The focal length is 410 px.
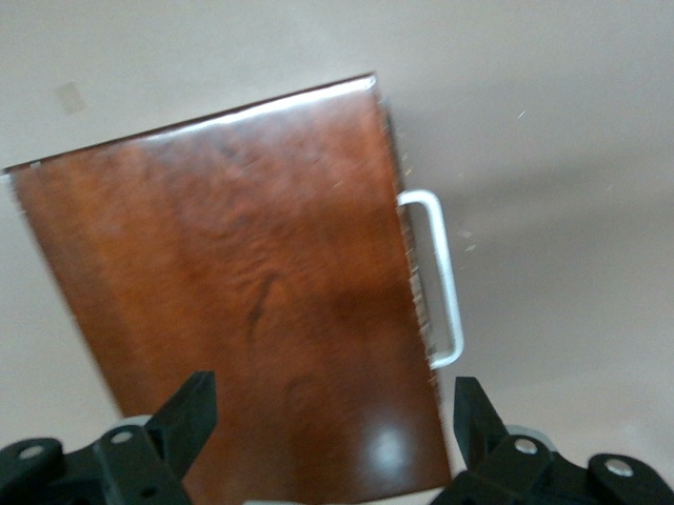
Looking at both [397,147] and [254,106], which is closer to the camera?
[254,106]

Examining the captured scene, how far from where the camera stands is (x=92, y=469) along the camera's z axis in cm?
10.7

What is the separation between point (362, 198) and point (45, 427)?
2.000 feet

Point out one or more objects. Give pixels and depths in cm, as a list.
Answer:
- handle (442,274): 35.9 cm

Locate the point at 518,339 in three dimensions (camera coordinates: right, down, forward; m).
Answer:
(0.239, 0.110, 0.545)

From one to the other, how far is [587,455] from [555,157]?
1.466ft

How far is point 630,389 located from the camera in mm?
569

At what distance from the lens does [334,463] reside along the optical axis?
35.2cm

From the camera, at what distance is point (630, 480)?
3.53 inches

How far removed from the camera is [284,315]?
12.09 inches

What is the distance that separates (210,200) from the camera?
0.280m

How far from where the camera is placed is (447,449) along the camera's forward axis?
1.154ft

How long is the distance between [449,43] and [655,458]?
2.160 feet

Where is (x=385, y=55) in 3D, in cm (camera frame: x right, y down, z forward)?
(5.0, -22.1, 44.5)

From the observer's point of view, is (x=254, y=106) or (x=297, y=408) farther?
(x=297, y=408)

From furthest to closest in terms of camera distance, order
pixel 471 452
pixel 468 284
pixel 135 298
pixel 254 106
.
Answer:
pixel 468 284 → pixel 135 298 → pixel 254 106 → pixel 471 452

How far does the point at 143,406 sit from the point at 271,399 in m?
0.104

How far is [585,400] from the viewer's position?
0.574 m
